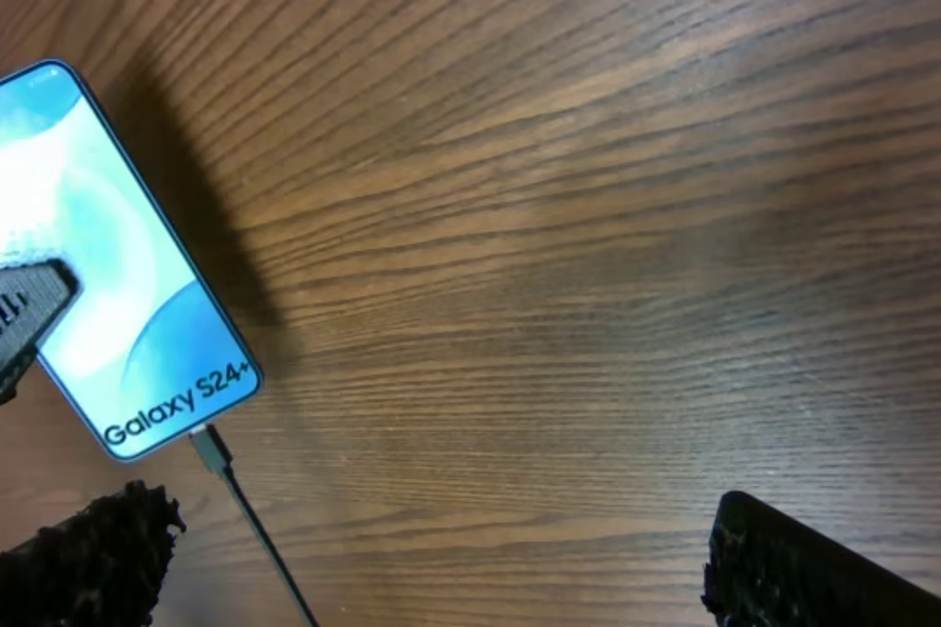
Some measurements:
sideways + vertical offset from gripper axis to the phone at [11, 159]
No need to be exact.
Left by 18cm, then up by 3cm
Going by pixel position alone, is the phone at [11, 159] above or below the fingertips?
Above
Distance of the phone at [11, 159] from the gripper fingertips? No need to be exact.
About 24cm
